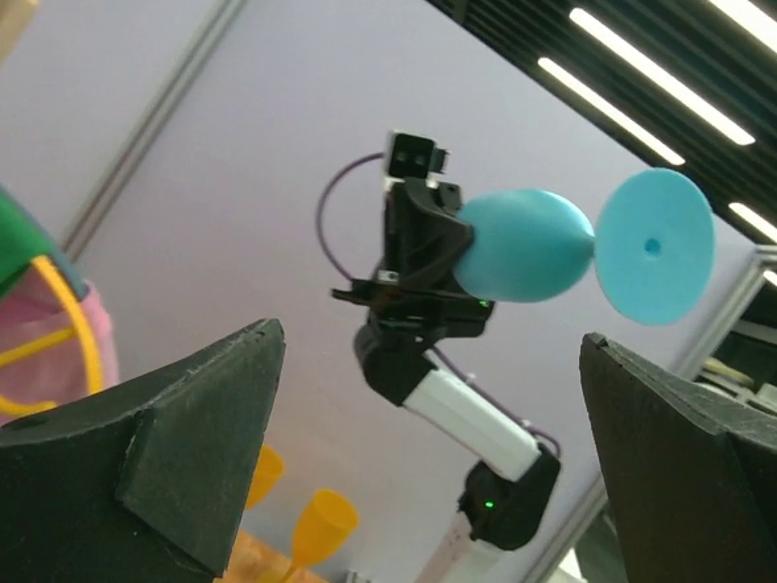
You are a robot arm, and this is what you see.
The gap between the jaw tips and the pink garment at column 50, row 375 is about 245 millimetres.
